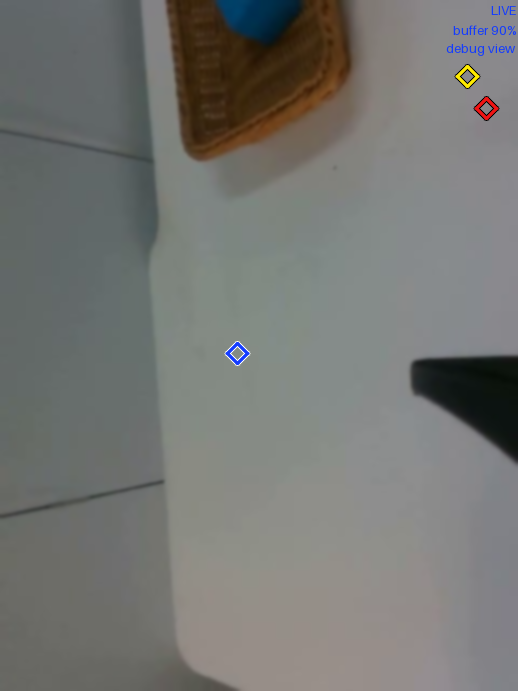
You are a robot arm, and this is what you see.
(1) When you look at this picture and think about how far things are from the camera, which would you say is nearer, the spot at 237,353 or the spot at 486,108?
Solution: The spot at 486,108 is nearer.
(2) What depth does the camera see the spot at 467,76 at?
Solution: Close to 504 mm.
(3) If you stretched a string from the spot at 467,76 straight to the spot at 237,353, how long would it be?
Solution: I'd say 343 mm.
